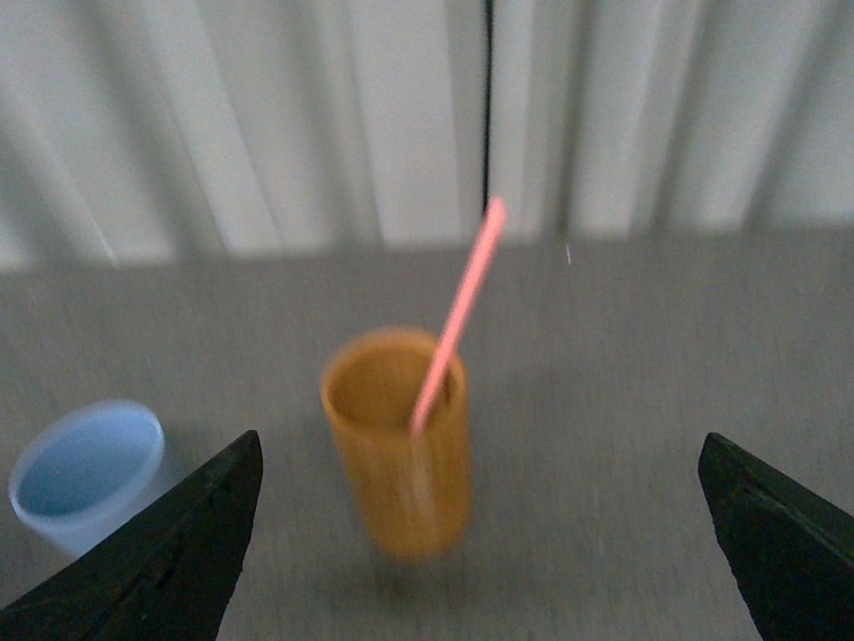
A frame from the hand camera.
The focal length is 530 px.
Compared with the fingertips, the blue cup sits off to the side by twenty-two centimetres left.
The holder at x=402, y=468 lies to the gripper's left.
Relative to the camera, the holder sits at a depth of twenty-seven centimetres.
